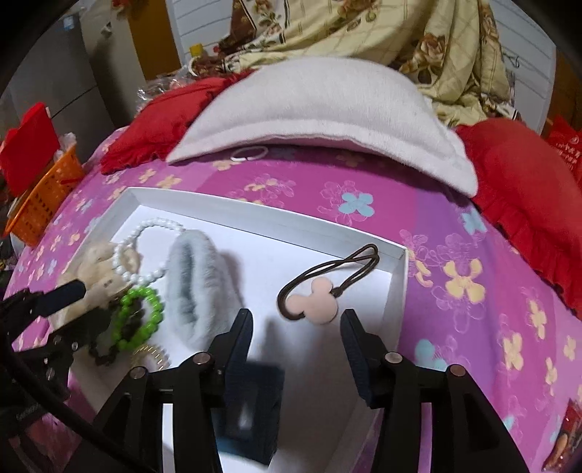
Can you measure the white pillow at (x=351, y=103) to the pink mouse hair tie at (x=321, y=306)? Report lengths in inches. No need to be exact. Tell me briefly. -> Just about 8 inches.
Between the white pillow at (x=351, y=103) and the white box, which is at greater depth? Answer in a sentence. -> The white pillow is deeper.
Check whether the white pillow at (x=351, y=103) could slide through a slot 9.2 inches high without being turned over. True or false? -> true
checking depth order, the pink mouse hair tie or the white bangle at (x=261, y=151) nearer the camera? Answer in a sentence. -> It's the pink mouse hair tie.
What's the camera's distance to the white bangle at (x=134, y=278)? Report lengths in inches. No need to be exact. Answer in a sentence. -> It's roughly 7 inches from the lens.
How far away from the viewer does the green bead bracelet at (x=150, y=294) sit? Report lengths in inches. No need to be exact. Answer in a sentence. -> The depth is 7 inches.
